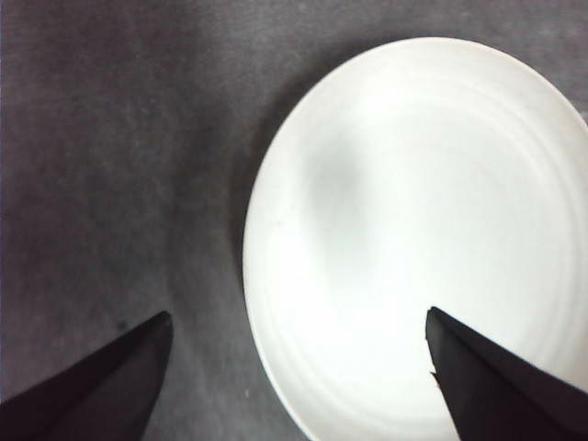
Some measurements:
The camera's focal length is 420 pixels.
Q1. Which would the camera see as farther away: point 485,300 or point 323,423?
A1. Point 485,300

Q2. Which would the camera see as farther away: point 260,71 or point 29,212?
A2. Point 260,71

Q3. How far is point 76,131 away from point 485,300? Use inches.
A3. 8.2 inches

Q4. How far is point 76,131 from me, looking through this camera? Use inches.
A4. 6.8 inches

